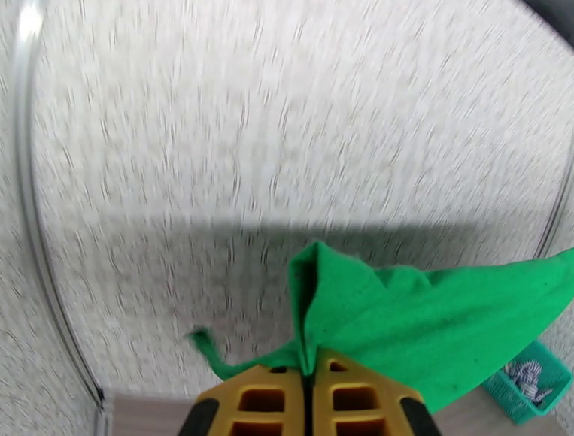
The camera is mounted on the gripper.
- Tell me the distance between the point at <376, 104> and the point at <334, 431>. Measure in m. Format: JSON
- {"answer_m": 0.441}
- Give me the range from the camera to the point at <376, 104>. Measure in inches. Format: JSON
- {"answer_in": 16.6}
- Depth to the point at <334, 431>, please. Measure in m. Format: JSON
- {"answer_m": 0.051}
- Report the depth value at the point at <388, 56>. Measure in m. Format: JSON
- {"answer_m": 0.395}
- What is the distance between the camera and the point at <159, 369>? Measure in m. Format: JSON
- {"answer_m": 0.522}
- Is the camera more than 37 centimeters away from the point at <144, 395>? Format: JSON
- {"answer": true}
